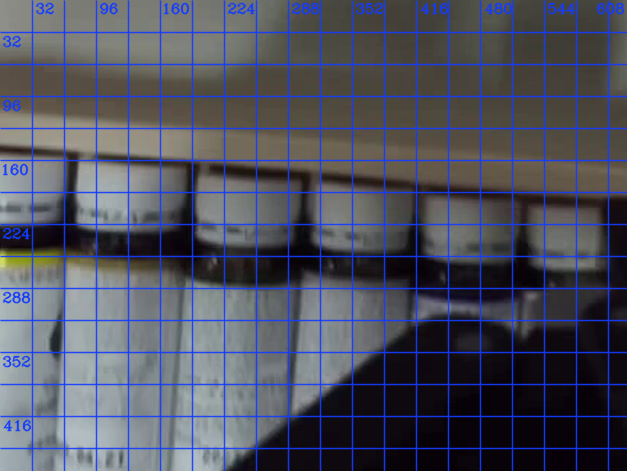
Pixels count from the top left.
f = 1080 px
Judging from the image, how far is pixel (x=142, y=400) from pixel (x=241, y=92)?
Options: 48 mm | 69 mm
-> 69 mm
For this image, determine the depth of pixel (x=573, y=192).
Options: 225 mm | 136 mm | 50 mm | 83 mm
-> 225 mm
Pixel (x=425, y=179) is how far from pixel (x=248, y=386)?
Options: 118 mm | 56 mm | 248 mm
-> 56 mm
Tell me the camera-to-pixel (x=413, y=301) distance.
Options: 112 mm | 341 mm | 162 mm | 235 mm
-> 235 mm
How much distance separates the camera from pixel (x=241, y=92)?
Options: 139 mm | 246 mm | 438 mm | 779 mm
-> 246 mm
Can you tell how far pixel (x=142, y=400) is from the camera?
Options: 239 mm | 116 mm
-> 239 mm
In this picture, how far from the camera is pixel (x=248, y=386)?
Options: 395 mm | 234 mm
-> 234 mm
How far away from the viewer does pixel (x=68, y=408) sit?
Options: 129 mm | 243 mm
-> 243 mm
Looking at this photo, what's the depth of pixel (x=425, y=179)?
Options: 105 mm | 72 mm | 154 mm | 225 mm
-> 225 mm
